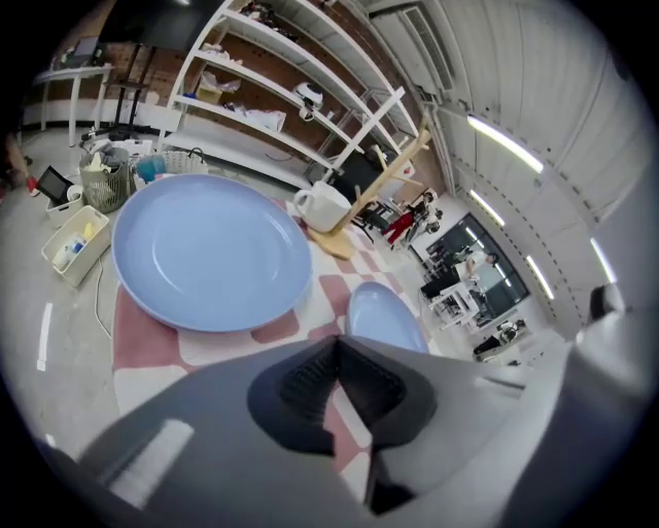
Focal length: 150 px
Of the spot at pixel (308, 171) and the spot at pixel (442, 192), the one in front from the camera's view is the spot at pixel (308, 171).
The straight-line distance between the spot at pixel (408, 193) and the spot at pixel (350, 180) is 3.01 meters.
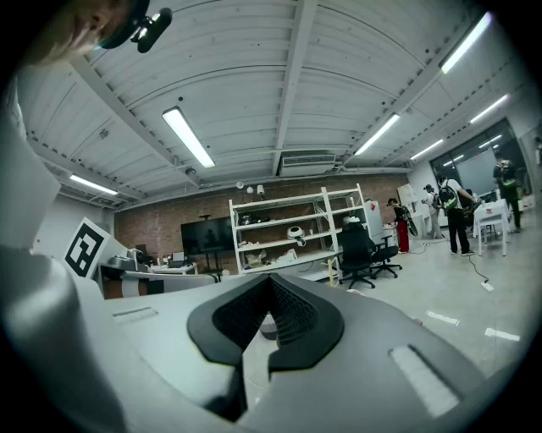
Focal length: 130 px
Of the spot at pixel (220, 139) and the spot at pixel (318, 160), the one in front from the camera's view is the spot at pixel (220, 139).
The straight-line distance between the spot at pixel (220, 139) and the spot at pixel (228, 139) is 0.13 meters.
